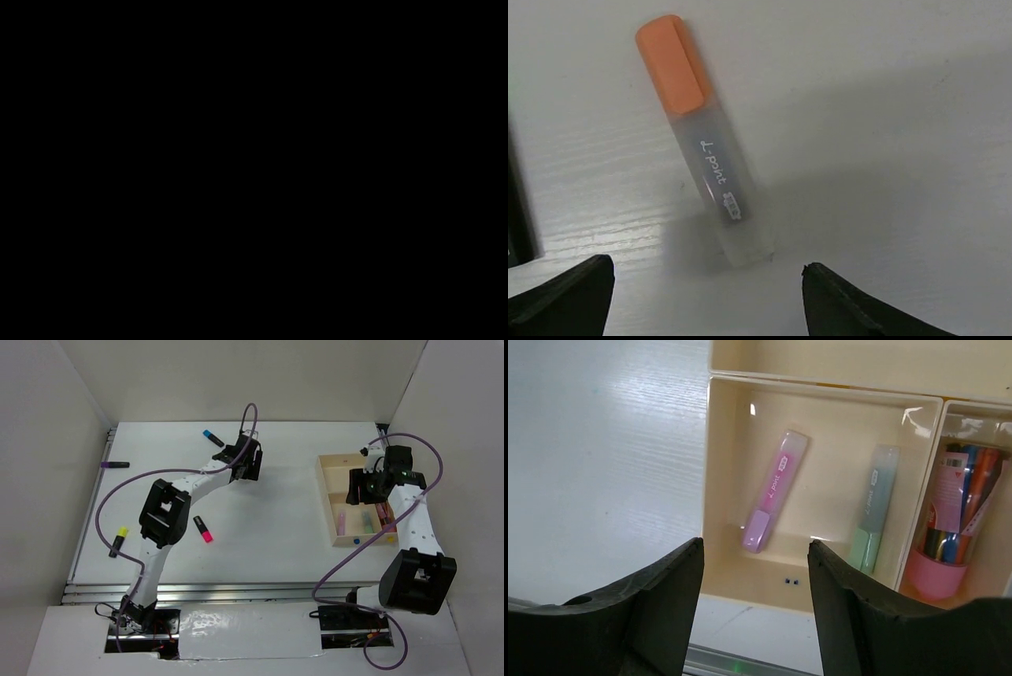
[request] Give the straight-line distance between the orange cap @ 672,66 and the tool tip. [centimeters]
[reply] Approx. 10 cm
